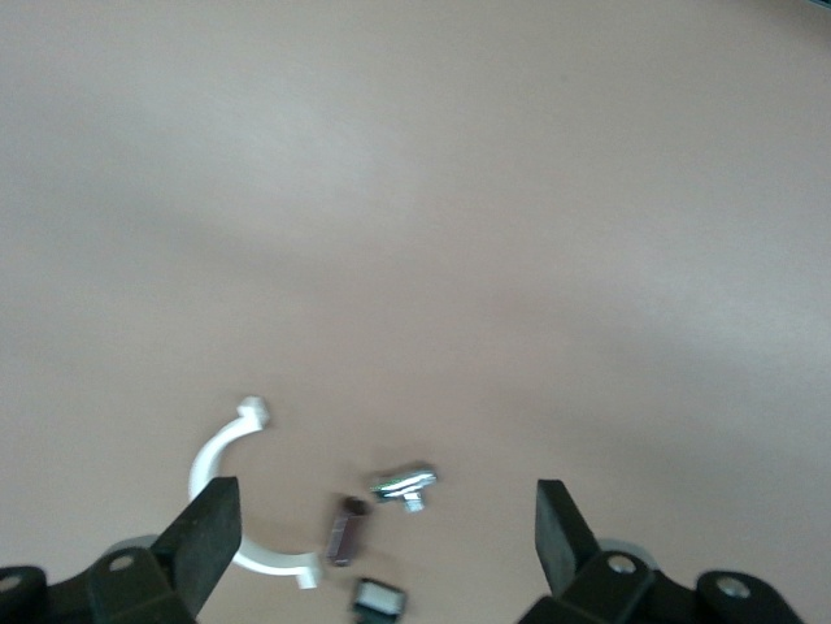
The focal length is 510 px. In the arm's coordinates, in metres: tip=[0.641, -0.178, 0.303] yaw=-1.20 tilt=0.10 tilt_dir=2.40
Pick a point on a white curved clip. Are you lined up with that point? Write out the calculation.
White curved clip: pixel (252, 558)
Spot straight below the gripper: (438, 340)
Offset right in the picture ≈ -0.191 m
Offset up in the picture ≈ -0.223 m
Picture right, in the arm's axes = (cos(yaw), sin(yaw)) = (cos(-1.20), sin(-1.20)) = (0.362, -0.932)
Picture up, in the arm's axes = (-sin(yaw), cos(yaw)) = (0.932, 0.362)
Move = offset right × picture right + offset up × picture up = -0.191 × (0.362, -0.932) + (-0.223) × (0.932, 0.362) = (-0.277, 0.097) m
Goal = tip + move = (0.641, -0.178) + (-0.277, 0.097) = (0.364, -0.081) m
Distance to move = √((-0.277)² + 0.097²) = 0.293 m
Lined up (within 0.02 m)? 0.293 ≥ 0.02, so no
